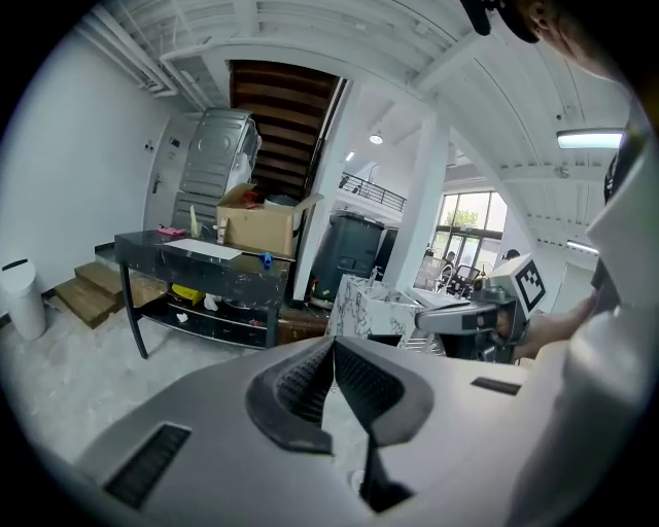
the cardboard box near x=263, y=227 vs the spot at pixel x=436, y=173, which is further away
The spot at pixel x=436, y=173 is deeper.
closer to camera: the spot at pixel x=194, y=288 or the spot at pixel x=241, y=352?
The spot at pixel x=194, y=288 is in front.
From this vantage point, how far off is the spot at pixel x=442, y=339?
Looks like 18.0 cm.
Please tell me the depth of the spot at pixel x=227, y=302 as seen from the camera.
Roughly 107.1 cm.
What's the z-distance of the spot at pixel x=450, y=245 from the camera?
609.5 cm or so.
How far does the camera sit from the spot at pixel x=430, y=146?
About 112.9 cm.
